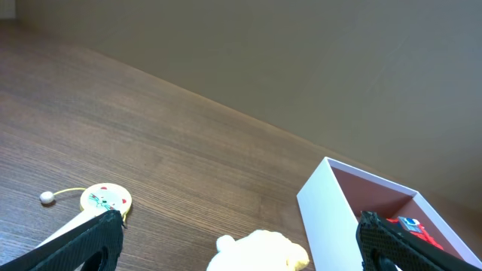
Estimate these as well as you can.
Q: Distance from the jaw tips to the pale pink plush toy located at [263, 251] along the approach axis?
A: 7.7 cm
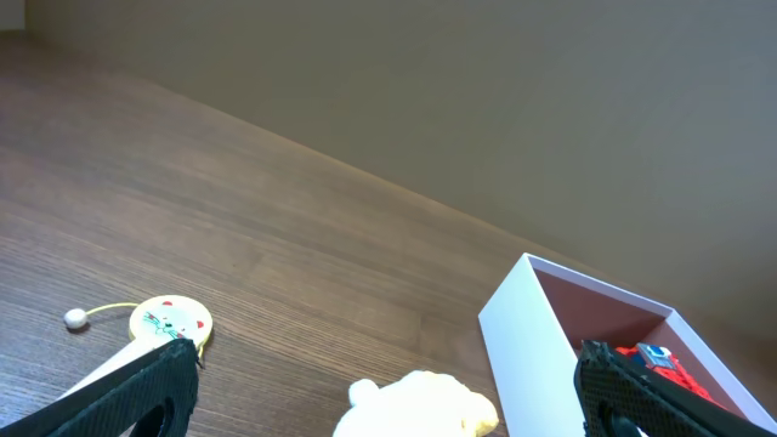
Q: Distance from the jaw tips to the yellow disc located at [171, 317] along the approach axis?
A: 13.8 cm
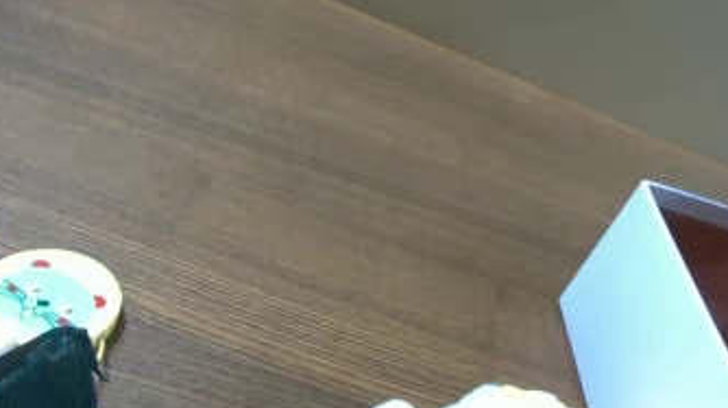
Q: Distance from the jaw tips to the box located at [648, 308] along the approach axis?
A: 17.3 cm
